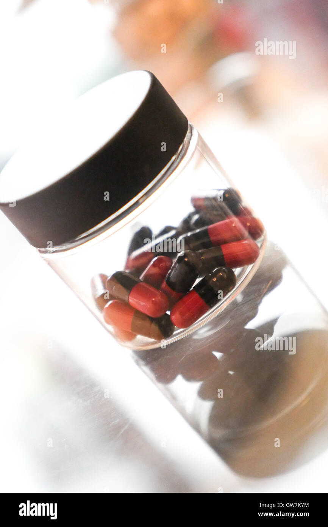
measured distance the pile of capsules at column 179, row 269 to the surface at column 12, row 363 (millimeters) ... 69
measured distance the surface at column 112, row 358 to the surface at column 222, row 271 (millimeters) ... 45
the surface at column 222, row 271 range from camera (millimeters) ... 183
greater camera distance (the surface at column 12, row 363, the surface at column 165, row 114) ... surface at column 12, row 363
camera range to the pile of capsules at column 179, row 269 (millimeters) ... 182
